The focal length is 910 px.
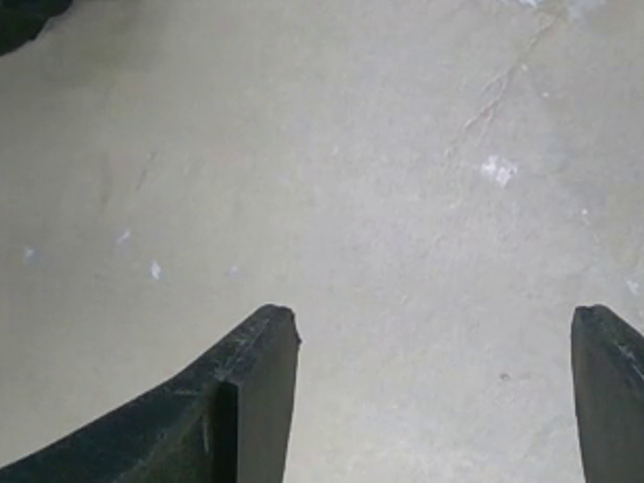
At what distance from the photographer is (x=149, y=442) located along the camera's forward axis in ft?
0.299

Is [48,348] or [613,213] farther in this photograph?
[48,348]

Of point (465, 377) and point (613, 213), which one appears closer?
point (613, 213)

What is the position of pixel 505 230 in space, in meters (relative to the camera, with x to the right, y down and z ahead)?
(0.062, -0.004, 0.300)

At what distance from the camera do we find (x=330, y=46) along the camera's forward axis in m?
0.336

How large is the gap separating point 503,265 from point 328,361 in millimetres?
77

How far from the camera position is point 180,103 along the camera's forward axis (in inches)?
14.65

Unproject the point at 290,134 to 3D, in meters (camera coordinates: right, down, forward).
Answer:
(-0.011, -0.040, 0.345)

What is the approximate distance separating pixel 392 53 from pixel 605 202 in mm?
95

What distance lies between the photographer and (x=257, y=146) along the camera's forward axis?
1.156 feet

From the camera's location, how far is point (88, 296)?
397mm

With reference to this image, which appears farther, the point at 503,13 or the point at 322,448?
the point at 322,448

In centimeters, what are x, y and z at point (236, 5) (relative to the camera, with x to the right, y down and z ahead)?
(-3.2, -9.2, 35.9)

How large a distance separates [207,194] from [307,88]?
0.060 m

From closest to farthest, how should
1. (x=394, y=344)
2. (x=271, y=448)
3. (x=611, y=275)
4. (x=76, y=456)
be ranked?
(x=76, y=456) < (x=271, y=448) < (x=611, y=275) < (x=394, y=344)

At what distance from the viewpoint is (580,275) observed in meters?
0.286

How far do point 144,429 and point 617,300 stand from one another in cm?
21.6

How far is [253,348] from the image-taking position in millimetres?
122

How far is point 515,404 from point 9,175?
0.251 m

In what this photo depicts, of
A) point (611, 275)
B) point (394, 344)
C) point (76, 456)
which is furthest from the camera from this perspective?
point (394, 344)

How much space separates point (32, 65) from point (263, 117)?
4.95 inches

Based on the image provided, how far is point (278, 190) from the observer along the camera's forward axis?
0.348 m

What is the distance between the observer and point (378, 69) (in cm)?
32.6
